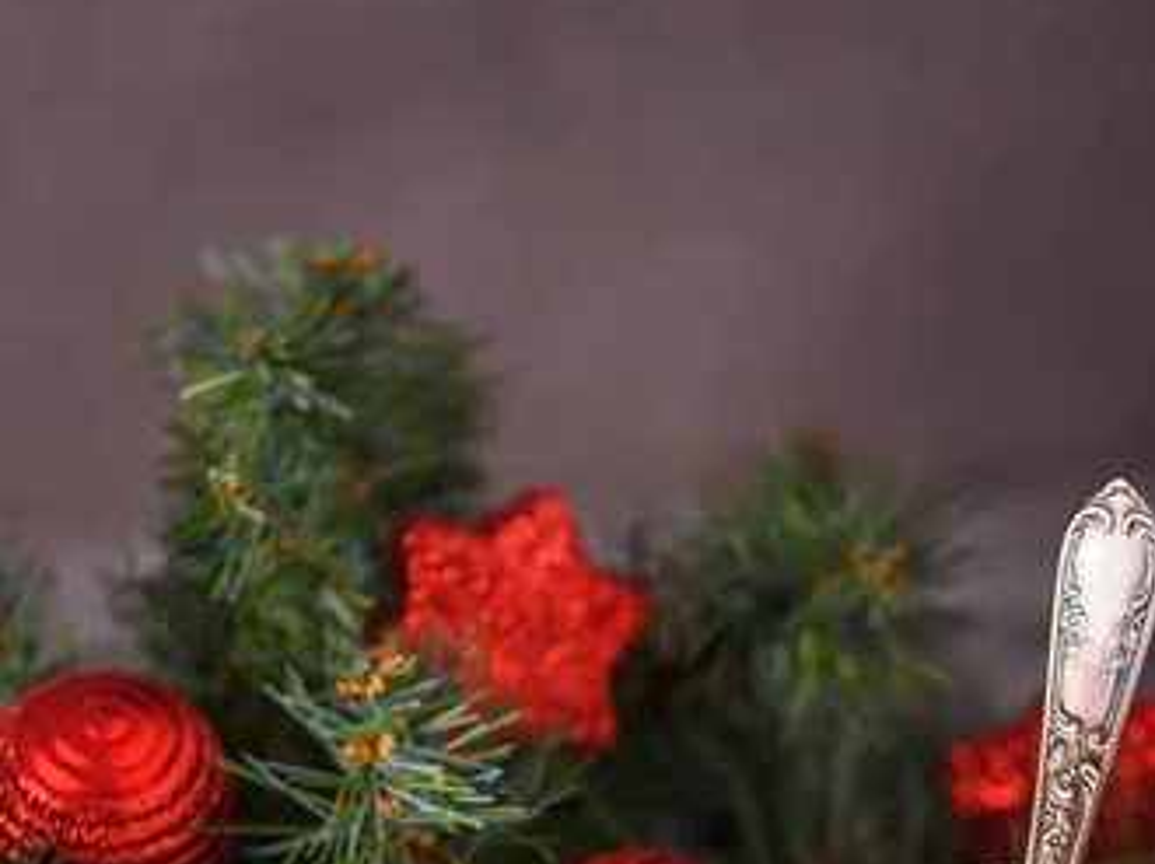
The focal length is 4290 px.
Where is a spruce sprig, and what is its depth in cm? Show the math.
Position in the image: (299, 459)
Opposite edges: (215, 697), (369, 250)
Apparent size = sqrt((369 - 215)**2 + (697 - 250)**2) = 473 px
Actual size ~ 7.5 cm
Distance from the camera = focal length * actual size / apparent size = 4290 * 7.5 / 473 = 68.0 cm
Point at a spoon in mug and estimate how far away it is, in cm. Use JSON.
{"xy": [1079, 736], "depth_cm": 60.3}
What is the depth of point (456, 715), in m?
0.633
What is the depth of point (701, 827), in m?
0.763
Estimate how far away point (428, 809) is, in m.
0.633
